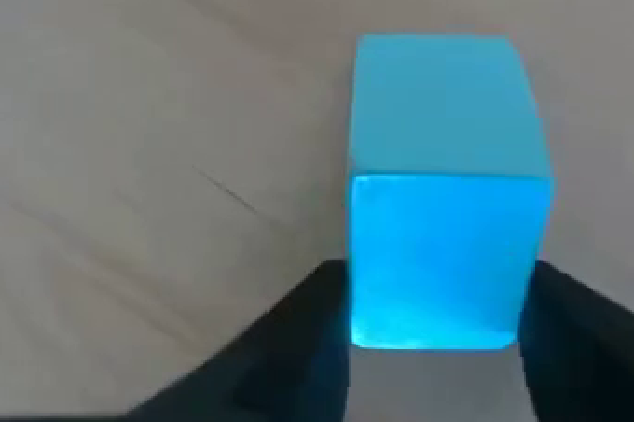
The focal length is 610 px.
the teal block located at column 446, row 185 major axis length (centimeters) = 6
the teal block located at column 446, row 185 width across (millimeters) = 29
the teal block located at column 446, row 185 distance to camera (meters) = 0.08
